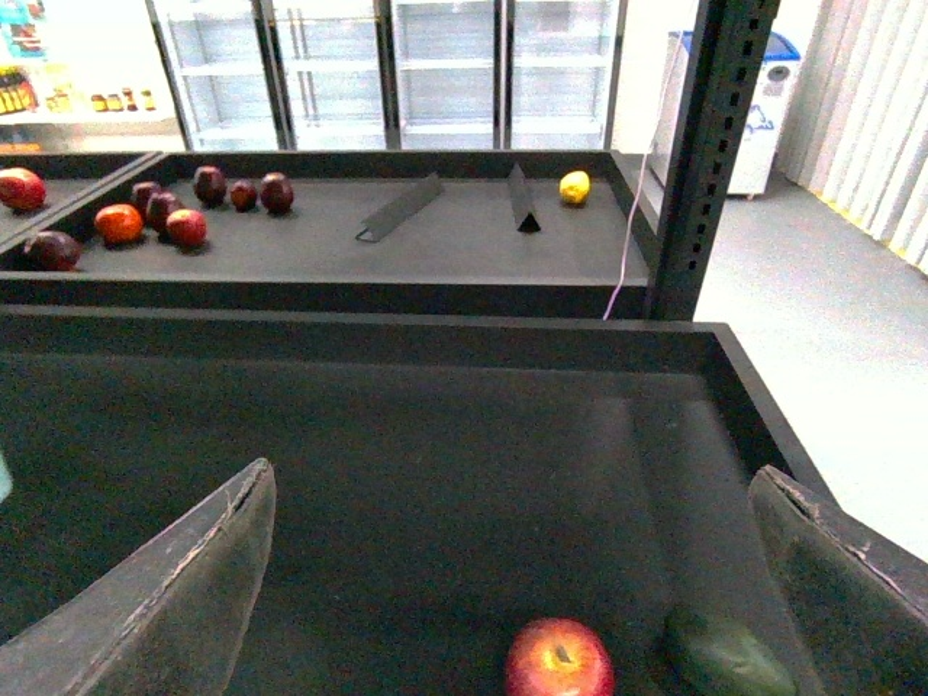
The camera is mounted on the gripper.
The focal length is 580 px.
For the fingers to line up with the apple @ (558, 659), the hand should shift 2.3 in to the right.
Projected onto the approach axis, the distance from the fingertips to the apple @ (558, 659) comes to 6.8 in.
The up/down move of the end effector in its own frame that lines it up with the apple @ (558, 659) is 12.8 in down.
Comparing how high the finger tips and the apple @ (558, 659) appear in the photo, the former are higher.
